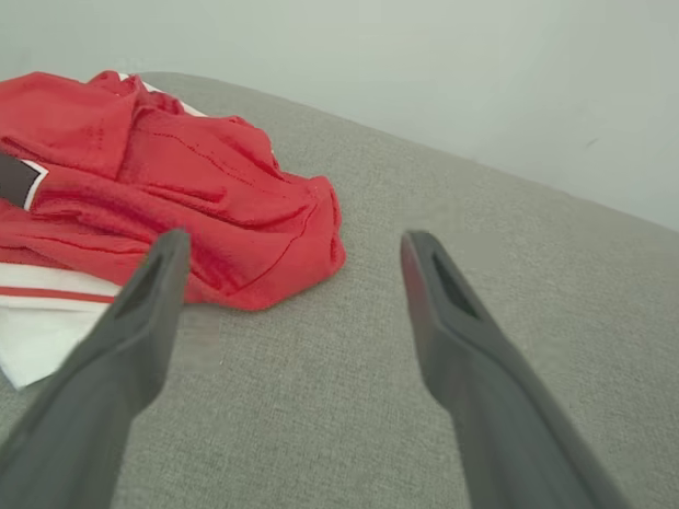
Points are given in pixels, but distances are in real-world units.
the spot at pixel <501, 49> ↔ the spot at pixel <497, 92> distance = 5.1 cm
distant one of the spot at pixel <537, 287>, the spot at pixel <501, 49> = the spot at pixel <501, 49>
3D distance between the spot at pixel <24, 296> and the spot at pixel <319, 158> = 24.9 cm
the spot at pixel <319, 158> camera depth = 41.5 cm
